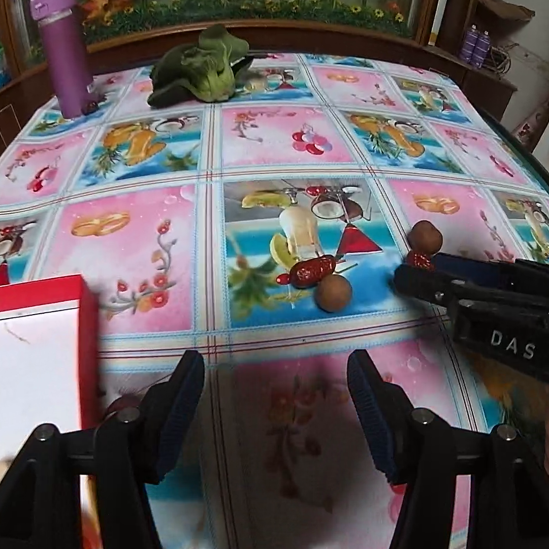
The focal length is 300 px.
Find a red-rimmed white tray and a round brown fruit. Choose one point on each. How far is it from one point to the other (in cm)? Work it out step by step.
Red-rimmed white tray: at (21, 366), depth ≈ 12.9 cm
Round brown fruit: at (333, 292), depth ≈ 15.9 cm
Offset in the image plane ≈ 18.9 cm
Depth offset = 15.9 - 12.9 = 3.0 cm
Total distance = √(offset in the image plane² + depth offset²) = √(18.9² + 3.0²) = 19.1 cm
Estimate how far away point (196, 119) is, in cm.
28.9
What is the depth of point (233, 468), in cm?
12.2
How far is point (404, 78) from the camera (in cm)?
40.4
